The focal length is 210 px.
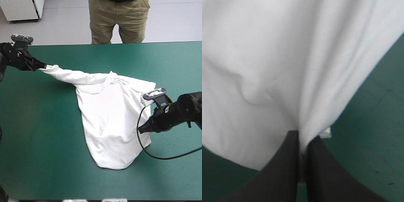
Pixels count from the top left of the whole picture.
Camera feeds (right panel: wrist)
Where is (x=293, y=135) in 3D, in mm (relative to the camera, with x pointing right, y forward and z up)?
(-5, 111, -18)

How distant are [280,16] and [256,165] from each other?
0.172 metres

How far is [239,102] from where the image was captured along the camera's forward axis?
0.790 ft

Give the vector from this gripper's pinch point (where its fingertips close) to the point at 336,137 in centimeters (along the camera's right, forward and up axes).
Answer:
(3.8, 11.6, -1.6)

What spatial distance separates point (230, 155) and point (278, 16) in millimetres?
171

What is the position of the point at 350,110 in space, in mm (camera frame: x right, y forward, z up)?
(53, 234, -11)

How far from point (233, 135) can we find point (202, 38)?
0.115 metres

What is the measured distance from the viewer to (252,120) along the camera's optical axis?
0.789 ft

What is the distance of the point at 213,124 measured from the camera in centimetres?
25.0

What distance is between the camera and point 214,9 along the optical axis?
0.753 feet

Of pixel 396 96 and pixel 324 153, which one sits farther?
pixel 396 96

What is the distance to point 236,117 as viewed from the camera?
0.800 ft

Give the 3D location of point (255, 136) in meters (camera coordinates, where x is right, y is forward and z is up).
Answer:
(-0.054, 0.241, -0.041)

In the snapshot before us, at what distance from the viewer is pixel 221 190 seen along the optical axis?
0.883ft

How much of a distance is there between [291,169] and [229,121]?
183mm

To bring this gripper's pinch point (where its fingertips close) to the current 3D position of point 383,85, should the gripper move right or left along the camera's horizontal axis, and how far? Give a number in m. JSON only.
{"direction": "right", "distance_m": 0.087}

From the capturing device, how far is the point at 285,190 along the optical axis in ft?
0.220

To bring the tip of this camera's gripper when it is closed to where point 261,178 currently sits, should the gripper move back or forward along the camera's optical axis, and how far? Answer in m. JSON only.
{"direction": "back", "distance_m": 0.051}

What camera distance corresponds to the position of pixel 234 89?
0.782 feet

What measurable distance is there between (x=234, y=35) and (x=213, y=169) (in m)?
0.168

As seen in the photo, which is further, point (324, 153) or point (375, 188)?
point (375, 188)

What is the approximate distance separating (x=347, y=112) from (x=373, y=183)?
0.083 metres

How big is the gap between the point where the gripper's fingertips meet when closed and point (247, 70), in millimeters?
137

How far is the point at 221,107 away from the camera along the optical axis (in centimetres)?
24.6

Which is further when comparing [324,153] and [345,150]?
[345,150]
